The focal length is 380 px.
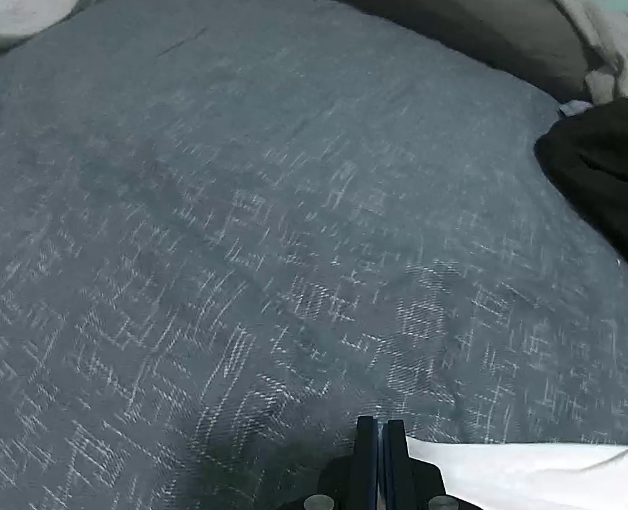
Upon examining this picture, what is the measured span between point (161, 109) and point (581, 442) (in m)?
0.330

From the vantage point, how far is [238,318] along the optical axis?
0.518 ft

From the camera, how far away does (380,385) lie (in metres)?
0.147

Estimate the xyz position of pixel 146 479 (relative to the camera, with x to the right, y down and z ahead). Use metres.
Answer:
(-0.064, 0.076, 0.111)

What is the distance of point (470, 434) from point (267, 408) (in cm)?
8.5

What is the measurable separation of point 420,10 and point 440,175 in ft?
0.987

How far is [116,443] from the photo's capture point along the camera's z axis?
0.383 ft

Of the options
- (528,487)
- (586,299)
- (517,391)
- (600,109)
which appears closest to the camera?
(528,487)

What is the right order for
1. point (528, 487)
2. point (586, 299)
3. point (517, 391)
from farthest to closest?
point (586, 299), point (517, 391), point (528, 487)

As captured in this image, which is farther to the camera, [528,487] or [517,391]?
[517,391]

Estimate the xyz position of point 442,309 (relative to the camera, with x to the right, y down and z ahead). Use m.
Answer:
(0.062, 0.026, 0.175)

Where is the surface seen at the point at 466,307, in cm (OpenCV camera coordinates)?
(7.6, 2.5, 17.8)

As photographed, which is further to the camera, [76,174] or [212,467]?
[76,174]

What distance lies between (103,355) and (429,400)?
0.456ft

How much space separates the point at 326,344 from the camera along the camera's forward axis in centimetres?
15.6

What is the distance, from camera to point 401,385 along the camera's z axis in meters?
0.149

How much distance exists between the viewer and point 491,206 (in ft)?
0.755

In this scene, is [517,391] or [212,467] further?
[517,391]

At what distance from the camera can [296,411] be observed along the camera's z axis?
5.36 inches

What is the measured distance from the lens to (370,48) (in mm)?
353

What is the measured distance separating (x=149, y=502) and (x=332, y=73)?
320 mm

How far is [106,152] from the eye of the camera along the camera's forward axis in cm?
21.3

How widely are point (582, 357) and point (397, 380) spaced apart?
0.383 ft
